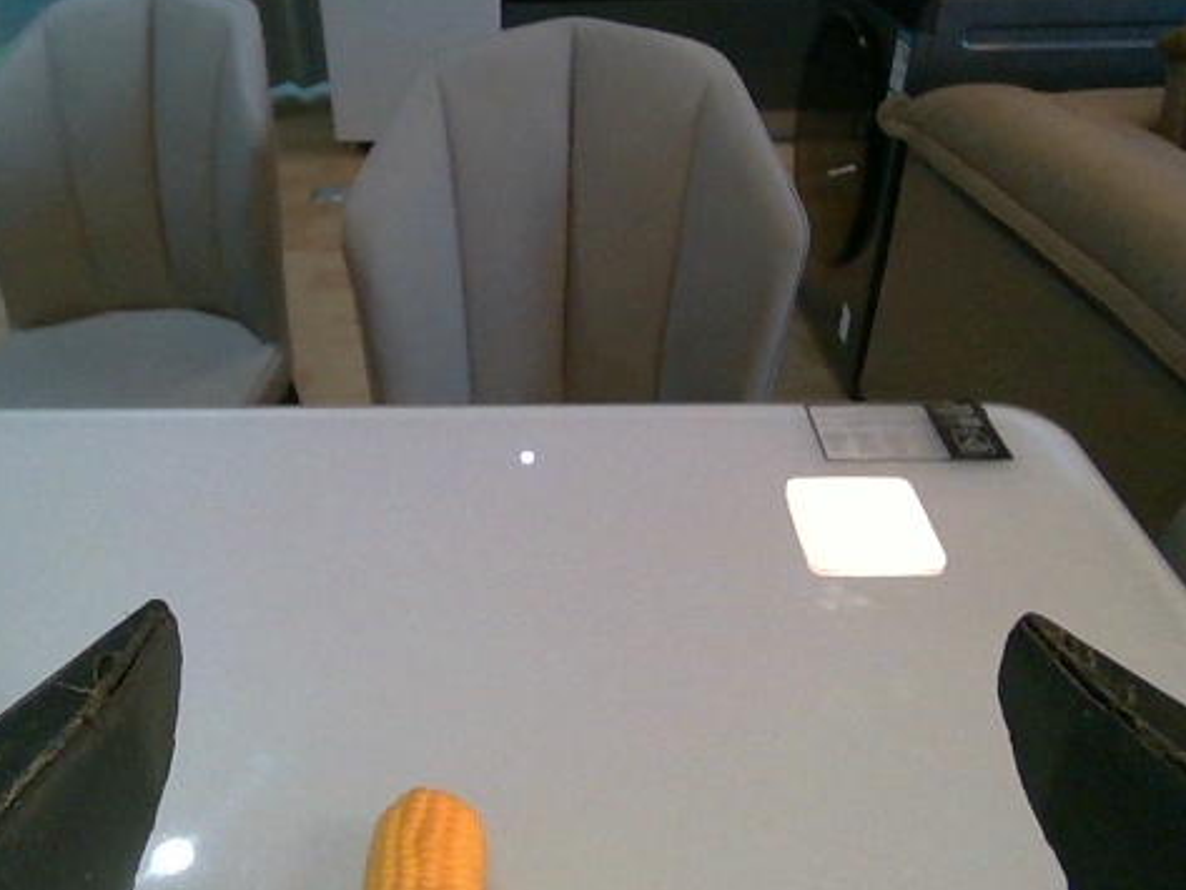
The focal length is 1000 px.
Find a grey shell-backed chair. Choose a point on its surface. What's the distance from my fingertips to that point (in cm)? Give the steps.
Where the fingertips would meet: pixel (585, 644), depth ≈ 10.0 cm
Grey shell-backed chair: pixel (570, 224), depth ≈ 108.7 cm
Ahead = object depth - fingertip depth = 108.7 - 10.0 = 98.7 cm
Right of the fingertips ≈ 6.1 cm
Down from the fingertips ≈ -23.6 cm
Distance = √(ahead² + right² + down²) = √(98.7² + 6.1² + (-23.6)²) = 101.7 cm
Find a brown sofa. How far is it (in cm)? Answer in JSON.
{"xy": [1059, 186], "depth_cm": 124.5}
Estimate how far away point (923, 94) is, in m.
1.698
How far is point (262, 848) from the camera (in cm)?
45.1
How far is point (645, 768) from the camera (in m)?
0.496
